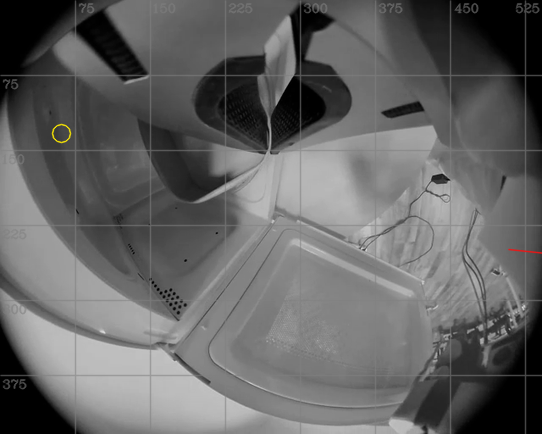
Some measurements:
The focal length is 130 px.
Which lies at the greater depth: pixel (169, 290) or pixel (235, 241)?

pixel (235, 241)

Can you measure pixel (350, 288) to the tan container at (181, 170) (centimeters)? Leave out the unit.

27.6

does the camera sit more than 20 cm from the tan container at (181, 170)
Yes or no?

No.

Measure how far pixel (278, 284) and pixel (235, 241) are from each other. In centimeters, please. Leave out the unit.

7.9

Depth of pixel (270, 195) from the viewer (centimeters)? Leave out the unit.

18.6

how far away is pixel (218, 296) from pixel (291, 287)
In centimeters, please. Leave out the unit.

8.5

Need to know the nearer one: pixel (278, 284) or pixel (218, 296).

pixel (218, 296)

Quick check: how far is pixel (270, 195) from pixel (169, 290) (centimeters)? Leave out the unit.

17.2

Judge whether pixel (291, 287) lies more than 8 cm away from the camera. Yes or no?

Yes.

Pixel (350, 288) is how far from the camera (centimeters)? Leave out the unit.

15.1

